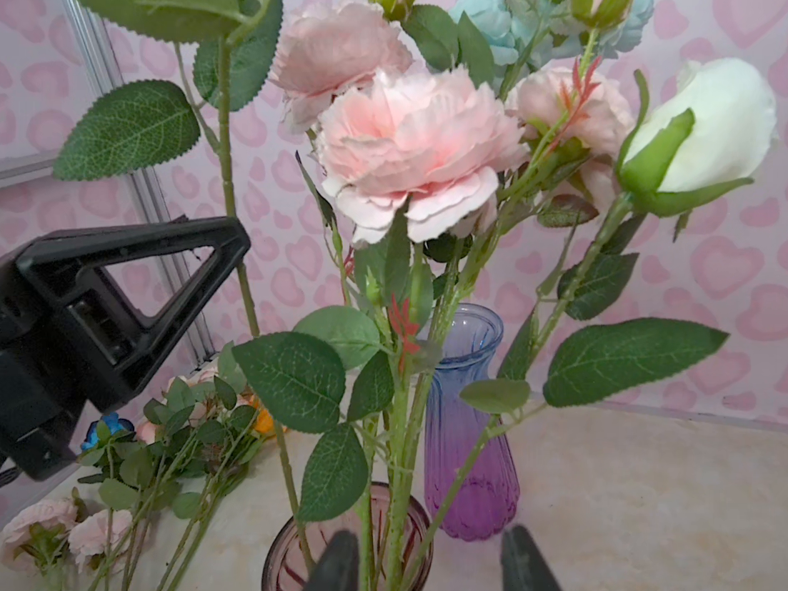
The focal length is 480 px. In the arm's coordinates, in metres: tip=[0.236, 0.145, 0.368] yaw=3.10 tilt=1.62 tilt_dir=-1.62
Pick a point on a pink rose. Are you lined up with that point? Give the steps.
Pink rose: pixel (418, 140)
Where the gripper would land if lowered straight down: below the image
Gap right in the image ≈ 0.009 m
Gap up in the image ≈ 0.089 m
Image right, in the arm's axes = (cos(yaw), sin(yaw)) = (cos(3.10), sin(3.10)) = (-0.999, 0.042)
Image up, in the arm's axes = (-sin(yaw), cos(yaw)) = (-0.042, -0.999)
Move = gap right · image right + gap up · image up = 0.009 · (-0.999, 0.042) + 0.089 · (-0.042, -0.999) = (-0.013, -0.089) m
Goal = tip + move = (0.236, 0.145) + (-0.013, -0.089) = (0.223, 0.056) m
Length of the move = √((-0.013)² + (-0.089)²) = 0.090 m
Lined up (within 0.02 m)? 0.090 ≥ 0.02, so no
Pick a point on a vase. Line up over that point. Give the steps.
Vase: pixel (480, 515)
Where the gripper would land if lowered straight down: below the image
Gap right in the image ≈ 0.013 m
Gap up in the image ≈ 0.290 m
Image right, in the arm's axes = (cos(yaw), sin(yaw)) = (cos(3.10), sin(3.10)) = (-0.999, 0.042)
Image up, in the arm's axes = (-sin(yaw), cos(yaw)) = (-0.042, -0.999)
Move = gap right · image right + gap up · image up = 0.013 · (-0.999, 0.042) + 0.290 · (-0.042, -0.999) = (-0.025, -0.289) m
Goal = tip + move = (0.236, 0.145) + (-0.025, -0.289) = (0.211, -0.144) m
Length of the move = √((-0.025)² + (-0.289)²) = 0.290 m
Lined up before moving (within 0.02 m)? 0.290 ≥ 0.02, so no
